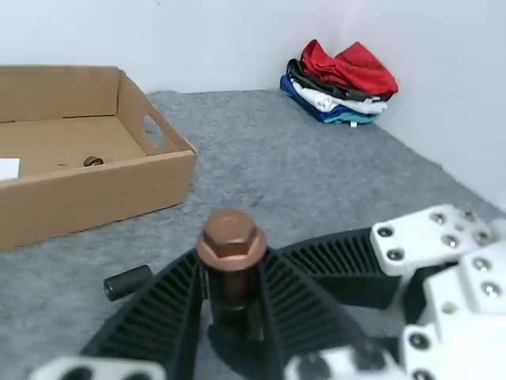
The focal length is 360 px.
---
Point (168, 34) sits fifty-two centimetres from the camera.
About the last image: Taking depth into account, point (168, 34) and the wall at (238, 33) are thirteen centimetres apart.
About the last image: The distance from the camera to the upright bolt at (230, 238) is ten centimetres.
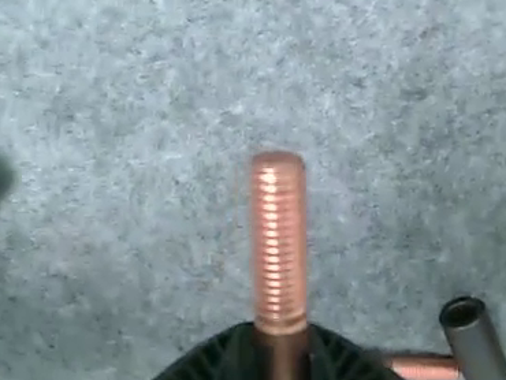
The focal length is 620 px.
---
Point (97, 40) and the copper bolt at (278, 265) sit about eleven centimetres from each other.
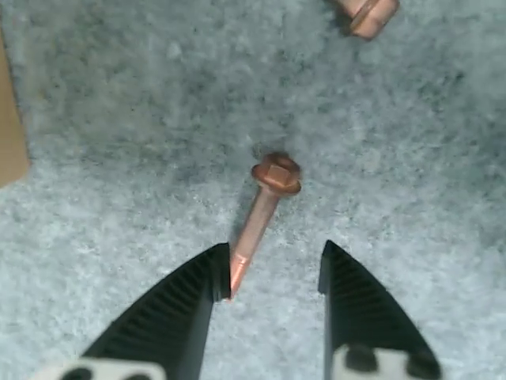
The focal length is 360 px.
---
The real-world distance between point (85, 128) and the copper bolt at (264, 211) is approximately eight centimetres.
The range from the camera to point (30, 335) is twenty centimetres.
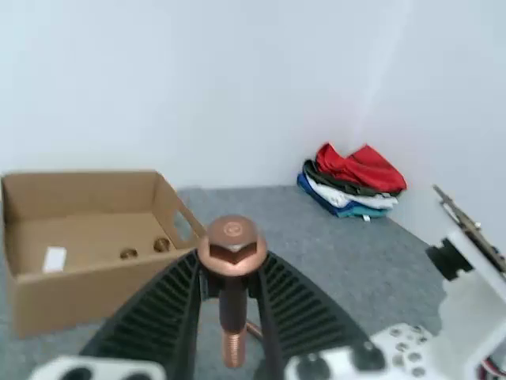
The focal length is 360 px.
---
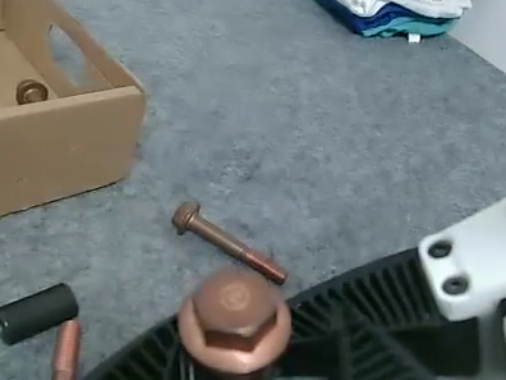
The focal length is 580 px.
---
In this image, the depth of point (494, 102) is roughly sixty-one centimetres.
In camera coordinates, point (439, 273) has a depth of thirteen centimetres.
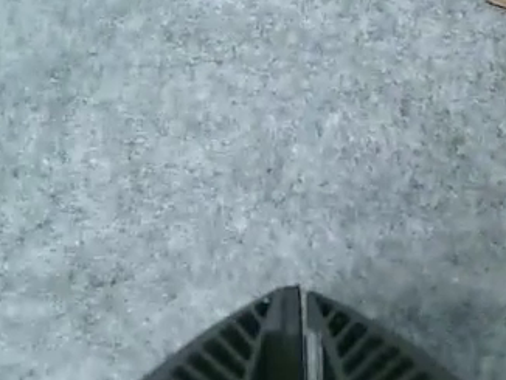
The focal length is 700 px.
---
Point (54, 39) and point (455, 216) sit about thirteen centimetres from each other.
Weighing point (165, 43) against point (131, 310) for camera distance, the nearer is point (131, 310).
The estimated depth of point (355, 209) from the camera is nineteen centimetres.
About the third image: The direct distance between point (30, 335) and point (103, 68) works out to fifteen centimetres.
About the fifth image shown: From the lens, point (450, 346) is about thirteen centimetres away.
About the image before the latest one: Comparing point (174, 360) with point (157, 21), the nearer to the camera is point (174, 360).
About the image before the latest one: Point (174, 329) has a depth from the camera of twelve centimetres.
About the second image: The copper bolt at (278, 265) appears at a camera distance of eleven centimetres.
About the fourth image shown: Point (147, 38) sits forty-eight centimetres from the camera.
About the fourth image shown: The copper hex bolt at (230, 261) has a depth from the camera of eleven centimetres.
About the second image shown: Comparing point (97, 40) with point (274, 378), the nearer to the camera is point (274, 378).
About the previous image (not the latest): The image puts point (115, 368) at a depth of ten centimetres.
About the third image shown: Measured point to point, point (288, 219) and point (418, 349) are eight centimetres apart.
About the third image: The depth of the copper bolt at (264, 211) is fifteen centimetres.
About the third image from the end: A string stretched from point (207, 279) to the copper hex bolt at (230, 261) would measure one centimetre.
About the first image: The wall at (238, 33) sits sixty centimetres from the camera.
